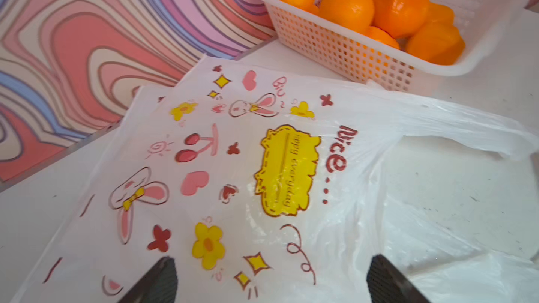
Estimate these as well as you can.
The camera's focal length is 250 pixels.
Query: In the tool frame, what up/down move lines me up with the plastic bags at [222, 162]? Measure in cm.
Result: The gripper should go 7.4 centimetres down.
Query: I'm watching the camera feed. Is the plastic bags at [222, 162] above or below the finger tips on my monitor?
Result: The plastic bags at [222, 162] appears above the finger tips in the frame.
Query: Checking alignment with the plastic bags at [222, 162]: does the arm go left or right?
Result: I'd say left.
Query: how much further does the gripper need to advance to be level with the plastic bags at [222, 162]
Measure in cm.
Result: Approx. 17.9 centimetres.
